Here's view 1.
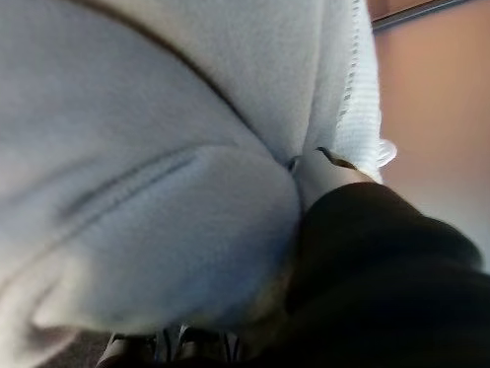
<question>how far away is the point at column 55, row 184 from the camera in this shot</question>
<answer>5.0 centimeters.</answer>
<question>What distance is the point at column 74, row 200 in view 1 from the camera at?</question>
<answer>5.1 centimeters.</answer>
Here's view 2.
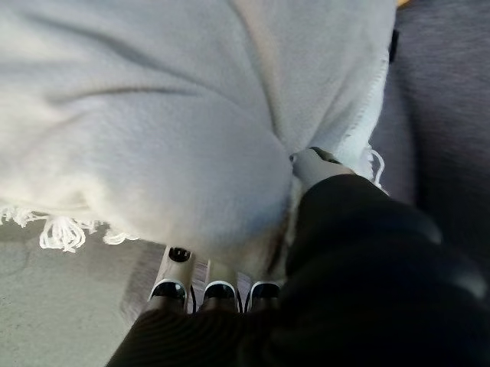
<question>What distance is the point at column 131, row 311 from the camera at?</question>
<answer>49.1 centimeters.</answer>
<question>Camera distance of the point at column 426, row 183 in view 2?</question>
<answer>61.1 centimeters.</answer>
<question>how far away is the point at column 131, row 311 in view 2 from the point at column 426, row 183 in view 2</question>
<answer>76.9 centimeters.</answer>
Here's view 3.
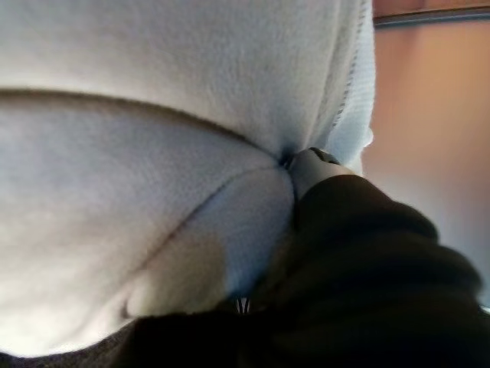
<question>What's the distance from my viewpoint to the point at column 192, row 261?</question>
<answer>6.1 centimeters.</answer>
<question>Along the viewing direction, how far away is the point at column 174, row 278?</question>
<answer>6.1 centimeters.</answer>
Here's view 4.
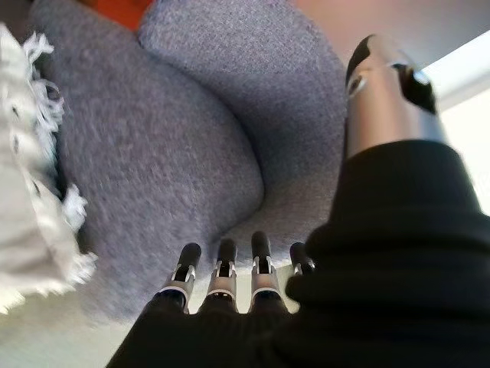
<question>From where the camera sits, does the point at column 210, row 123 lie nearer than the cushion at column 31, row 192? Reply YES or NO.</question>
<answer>NO.</answer>
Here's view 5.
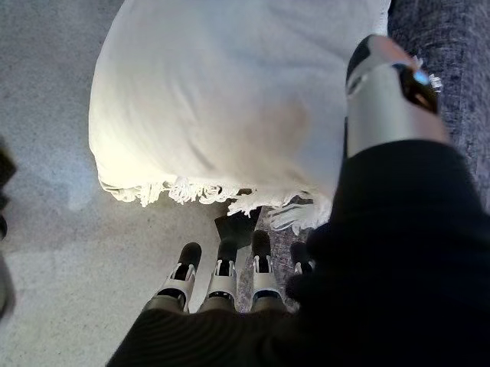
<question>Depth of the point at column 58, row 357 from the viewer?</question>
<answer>30.6 centimeters.</answer>
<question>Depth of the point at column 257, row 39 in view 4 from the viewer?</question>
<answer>66.5 centimeters.</answer>
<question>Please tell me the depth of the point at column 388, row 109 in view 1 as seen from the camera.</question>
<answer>75.7 centimeters.</answer>
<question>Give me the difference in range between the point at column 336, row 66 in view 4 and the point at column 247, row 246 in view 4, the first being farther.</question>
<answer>32.4 centimeters.</answer>
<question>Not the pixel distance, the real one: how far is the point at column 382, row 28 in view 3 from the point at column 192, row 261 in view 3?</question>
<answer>89.4 centimeters.</answer>
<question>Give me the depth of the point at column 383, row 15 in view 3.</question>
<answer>66.4 centimeters.</answer>
